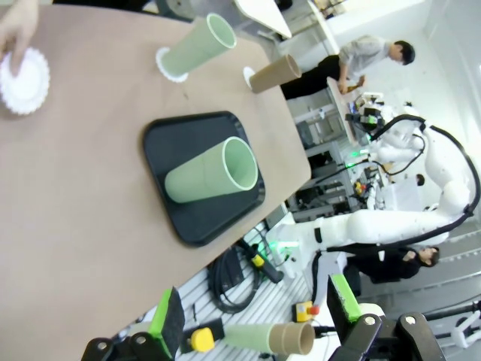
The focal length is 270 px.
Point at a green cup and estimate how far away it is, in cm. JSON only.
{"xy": [224, 169], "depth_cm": 39.4}
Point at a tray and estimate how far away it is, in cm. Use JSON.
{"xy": [174, 141], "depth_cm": 54.7}
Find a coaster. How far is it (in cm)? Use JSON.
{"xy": [24, 92], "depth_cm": 30.4}
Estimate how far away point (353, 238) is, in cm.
83.6
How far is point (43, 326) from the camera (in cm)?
26.3
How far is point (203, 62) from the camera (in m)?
0.54
